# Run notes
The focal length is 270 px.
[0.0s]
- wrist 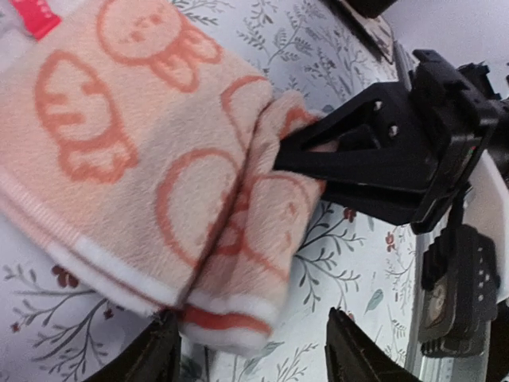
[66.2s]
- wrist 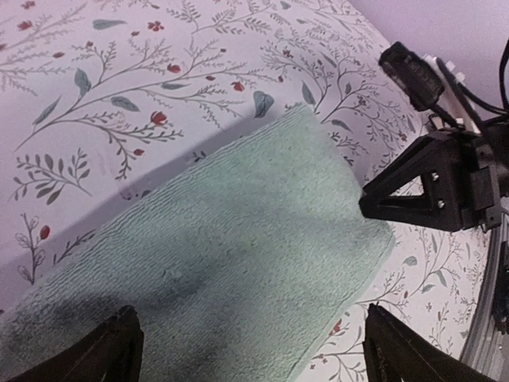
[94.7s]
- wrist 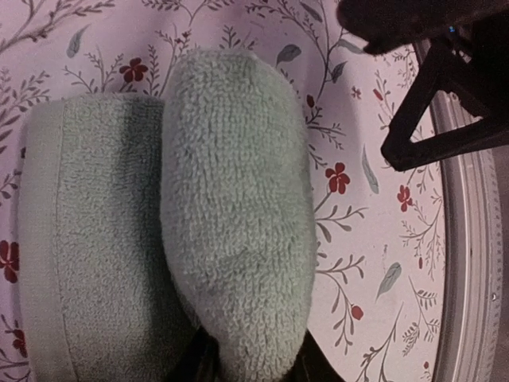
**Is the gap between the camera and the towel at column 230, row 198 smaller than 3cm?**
no

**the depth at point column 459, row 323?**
17.6cm

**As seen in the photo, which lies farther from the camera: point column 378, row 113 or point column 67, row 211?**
point column 378, row 113

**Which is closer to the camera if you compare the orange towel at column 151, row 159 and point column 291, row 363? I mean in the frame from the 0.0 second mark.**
the orange towel at column 151, row 159

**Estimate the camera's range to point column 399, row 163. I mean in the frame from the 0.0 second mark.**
10.7cm

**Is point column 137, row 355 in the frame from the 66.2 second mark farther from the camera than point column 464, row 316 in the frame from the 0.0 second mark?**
yes

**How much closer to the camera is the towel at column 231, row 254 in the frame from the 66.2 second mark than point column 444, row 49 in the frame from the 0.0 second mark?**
34.7cm

